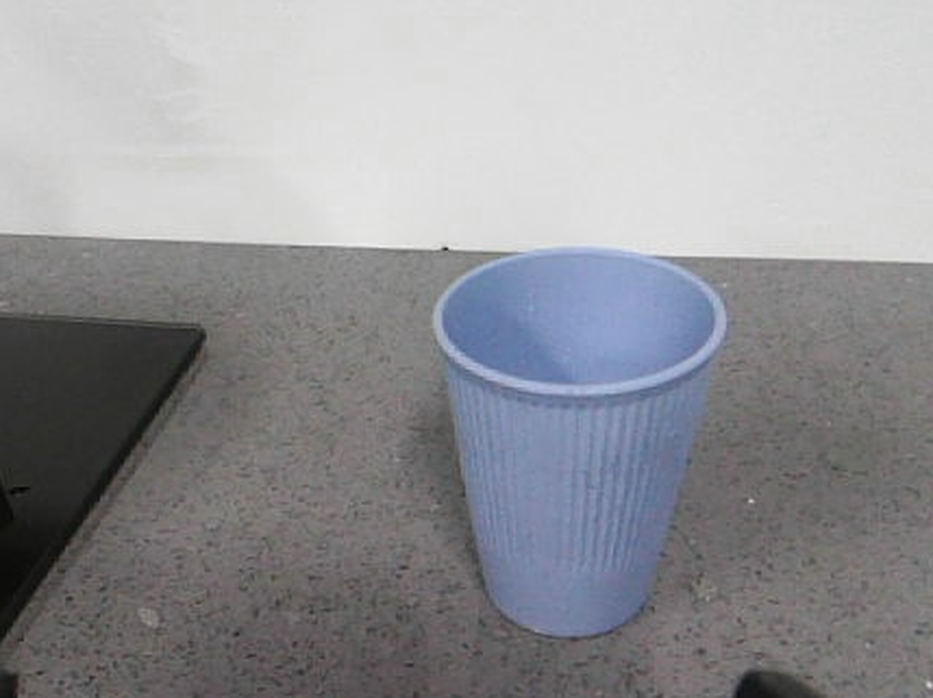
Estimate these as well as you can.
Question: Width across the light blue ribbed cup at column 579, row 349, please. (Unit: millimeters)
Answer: Around 68 millimeters

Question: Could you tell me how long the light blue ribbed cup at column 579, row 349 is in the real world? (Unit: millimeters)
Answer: Around 120 millimeters

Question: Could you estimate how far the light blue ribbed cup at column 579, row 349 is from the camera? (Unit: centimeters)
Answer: Around 34.1 centimeters

